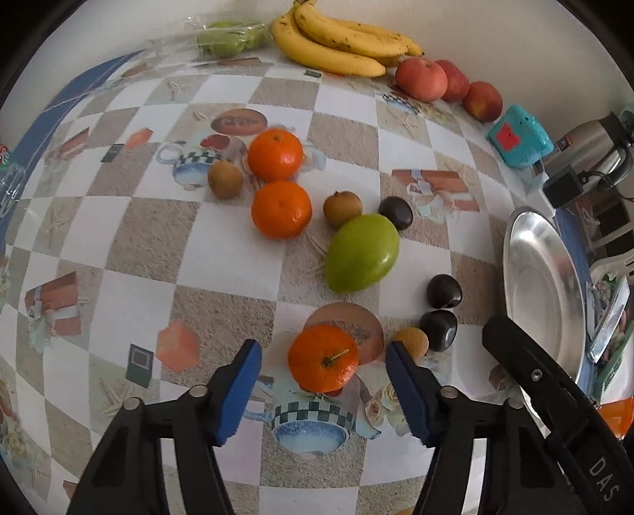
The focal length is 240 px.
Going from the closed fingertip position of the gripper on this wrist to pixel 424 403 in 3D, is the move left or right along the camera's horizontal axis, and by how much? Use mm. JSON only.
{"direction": "right", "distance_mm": 35}

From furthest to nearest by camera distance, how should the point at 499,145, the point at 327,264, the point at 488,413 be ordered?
the point at 499,145 → the point at 327,264 → the point at 488,413

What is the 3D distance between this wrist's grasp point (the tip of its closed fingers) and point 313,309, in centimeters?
2.4

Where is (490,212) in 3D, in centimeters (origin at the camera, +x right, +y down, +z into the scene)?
(18.6, -7.4, 21.3)

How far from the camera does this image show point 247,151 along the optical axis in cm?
17.2

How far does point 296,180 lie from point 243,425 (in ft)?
0.559

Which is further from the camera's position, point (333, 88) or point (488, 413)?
point (333, 88)

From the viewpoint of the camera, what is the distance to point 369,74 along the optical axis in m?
0.225

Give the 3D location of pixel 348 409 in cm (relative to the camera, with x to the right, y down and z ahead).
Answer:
(1.7, 8.0, 13.4)

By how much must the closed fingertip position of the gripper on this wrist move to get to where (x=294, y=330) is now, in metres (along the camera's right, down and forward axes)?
(-0.015, -0.004, 0.012)

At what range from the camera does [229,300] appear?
0.457 ft

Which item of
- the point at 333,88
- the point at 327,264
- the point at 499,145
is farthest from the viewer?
the point at 499,145

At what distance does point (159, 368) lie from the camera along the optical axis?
11.7 cm

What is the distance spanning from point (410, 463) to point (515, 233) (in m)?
0.250

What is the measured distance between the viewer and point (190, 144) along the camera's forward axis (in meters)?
0.164

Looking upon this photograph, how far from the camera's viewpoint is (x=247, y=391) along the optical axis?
89 mm

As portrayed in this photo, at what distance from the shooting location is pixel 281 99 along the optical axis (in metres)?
0.194

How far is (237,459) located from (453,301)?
175 millimetres

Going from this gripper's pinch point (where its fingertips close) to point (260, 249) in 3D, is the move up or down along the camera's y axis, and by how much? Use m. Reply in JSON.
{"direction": "up", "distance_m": 0.054}

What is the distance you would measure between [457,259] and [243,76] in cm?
29.9

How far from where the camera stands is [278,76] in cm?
20.6

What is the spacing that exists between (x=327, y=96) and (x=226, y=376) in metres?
0.267

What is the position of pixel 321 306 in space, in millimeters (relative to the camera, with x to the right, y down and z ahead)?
(0, 17, 150)

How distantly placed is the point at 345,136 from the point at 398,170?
0.057 meters

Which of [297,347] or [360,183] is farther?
[360,183]

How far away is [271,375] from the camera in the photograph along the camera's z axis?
0.431 ft

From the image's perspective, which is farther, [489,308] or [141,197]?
[489,308]
